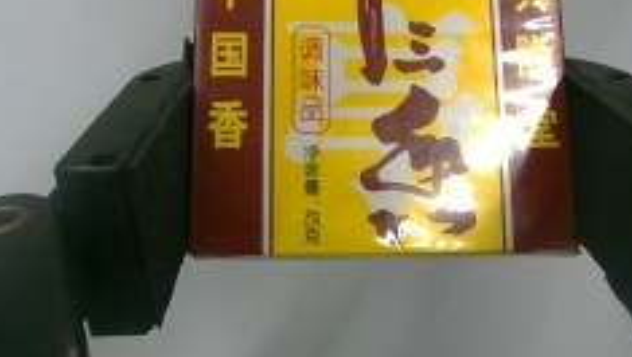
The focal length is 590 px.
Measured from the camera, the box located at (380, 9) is 8.3 centimeters away.
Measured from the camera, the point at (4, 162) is 17.9 centimeters away.
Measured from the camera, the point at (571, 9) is 21.8 centimeters away.
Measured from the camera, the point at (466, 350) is 16.9 centimeters away.
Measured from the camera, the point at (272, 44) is 8.2 centimeters away.
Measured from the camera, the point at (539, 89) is 8.2 centimeters away.
